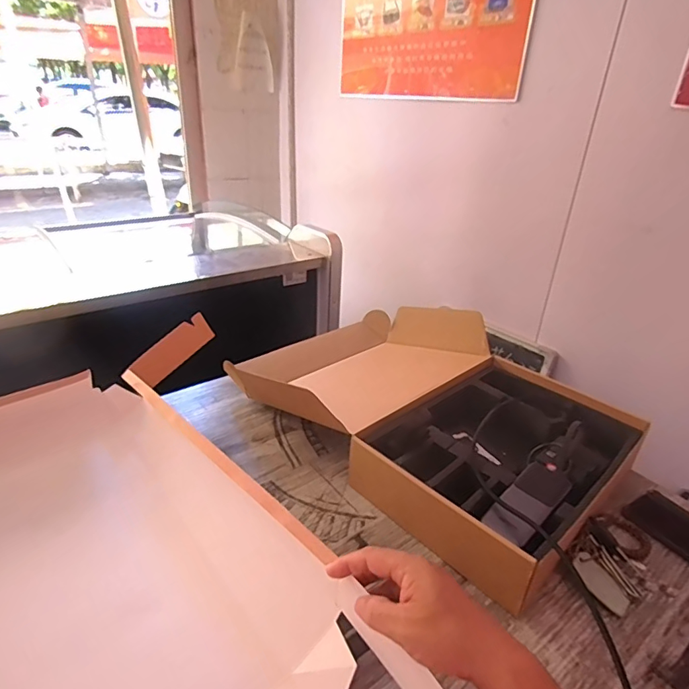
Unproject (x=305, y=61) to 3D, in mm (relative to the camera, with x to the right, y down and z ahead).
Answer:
(-165, -1212, 1990)

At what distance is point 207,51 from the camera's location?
207.1 cm

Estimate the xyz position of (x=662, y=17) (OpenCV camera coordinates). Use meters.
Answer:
(0.695, -0.715, 1.018)

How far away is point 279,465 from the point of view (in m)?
0.68

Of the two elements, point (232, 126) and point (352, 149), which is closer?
point (352, 149)

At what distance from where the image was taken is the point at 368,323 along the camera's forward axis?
103.6 cm

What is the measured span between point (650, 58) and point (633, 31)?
7.7 cm

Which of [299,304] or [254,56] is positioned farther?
[254,56]

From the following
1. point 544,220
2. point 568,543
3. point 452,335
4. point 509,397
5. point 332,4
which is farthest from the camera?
point 332,4

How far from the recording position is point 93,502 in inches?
23.55

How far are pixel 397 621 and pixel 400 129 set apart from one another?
1.74 meters

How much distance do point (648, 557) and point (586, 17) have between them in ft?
4.02

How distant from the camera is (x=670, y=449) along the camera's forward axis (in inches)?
50.05

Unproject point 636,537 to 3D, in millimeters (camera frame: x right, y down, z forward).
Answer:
(369, 244, 587)

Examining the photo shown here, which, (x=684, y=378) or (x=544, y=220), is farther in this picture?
(x=544, y=220)

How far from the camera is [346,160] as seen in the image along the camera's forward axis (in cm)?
203.0

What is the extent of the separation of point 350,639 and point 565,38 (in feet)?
4.64

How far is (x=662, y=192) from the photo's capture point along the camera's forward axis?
116.3 centimetres

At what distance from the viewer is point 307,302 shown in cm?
141.0

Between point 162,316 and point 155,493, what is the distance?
0.55 meters

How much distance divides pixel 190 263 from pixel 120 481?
82.60 inches

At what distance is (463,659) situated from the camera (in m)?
0.33

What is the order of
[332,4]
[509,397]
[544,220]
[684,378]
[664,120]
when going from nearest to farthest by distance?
[509,397] < [664,120] < [684,378] < [544,220] < [332,4]
